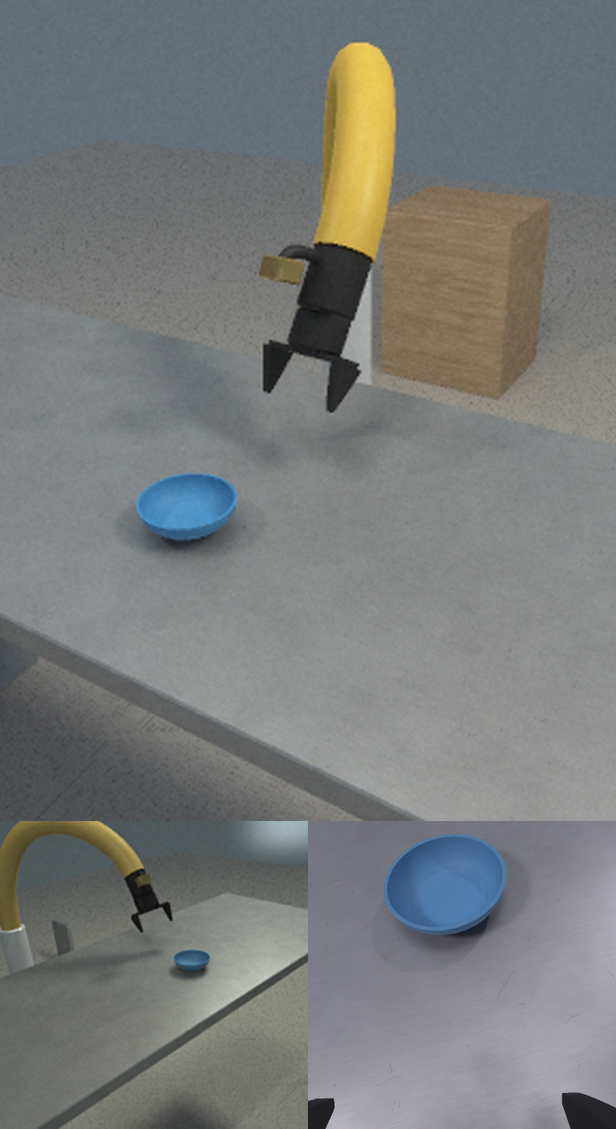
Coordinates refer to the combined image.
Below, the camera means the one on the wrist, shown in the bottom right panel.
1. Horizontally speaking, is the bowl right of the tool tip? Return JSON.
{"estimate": false}
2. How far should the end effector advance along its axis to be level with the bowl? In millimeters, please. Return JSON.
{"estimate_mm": 152}
